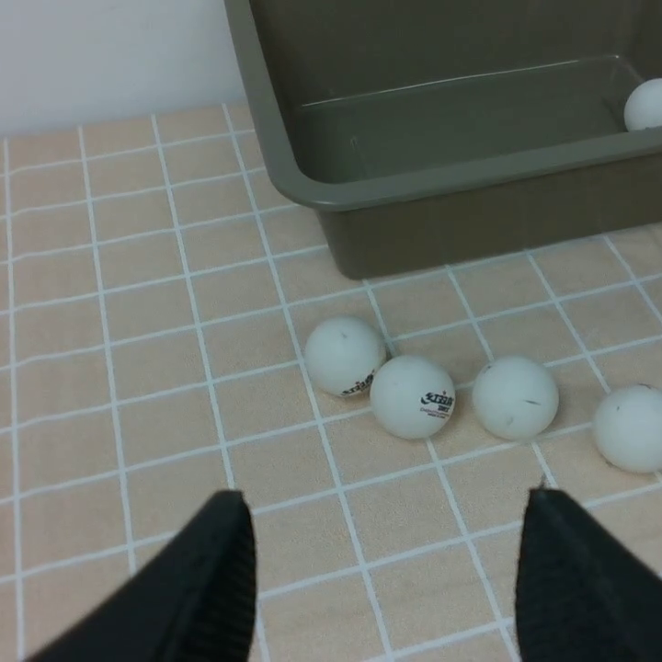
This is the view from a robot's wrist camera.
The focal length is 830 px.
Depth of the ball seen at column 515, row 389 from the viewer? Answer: 0.373 meters, roughly.
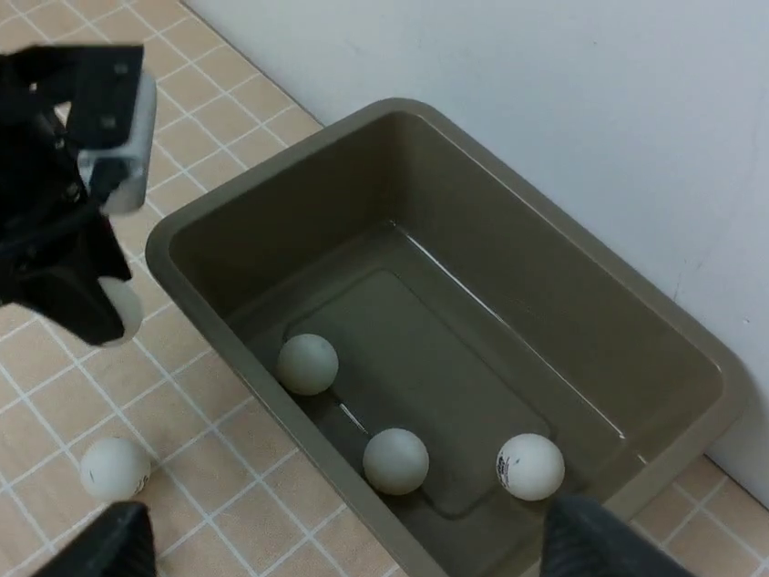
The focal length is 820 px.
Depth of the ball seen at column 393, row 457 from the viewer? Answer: 0.486 meters, roughly.
